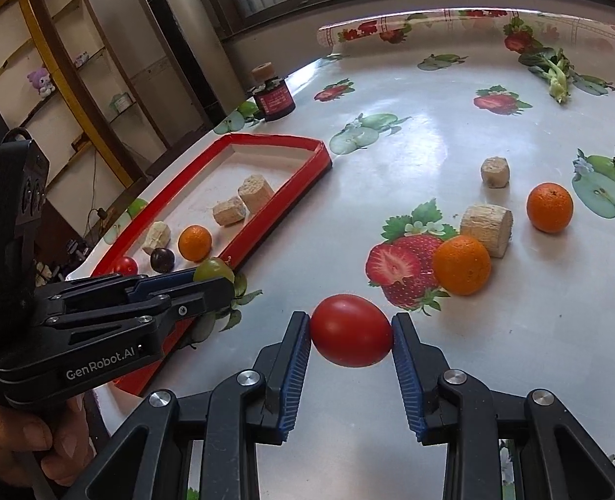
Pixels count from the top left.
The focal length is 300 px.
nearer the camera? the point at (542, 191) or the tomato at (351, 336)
The tomato at (351, 336).
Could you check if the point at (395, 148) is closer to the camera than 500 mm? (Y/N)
Y.
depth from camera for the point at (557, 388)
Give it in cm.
10.7 cm.
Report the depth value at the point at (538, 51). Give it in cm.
29.1 cm.
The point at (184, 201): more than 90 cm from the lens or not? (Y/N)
N.
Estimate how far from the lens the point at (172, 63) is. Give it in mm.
1597 mm.
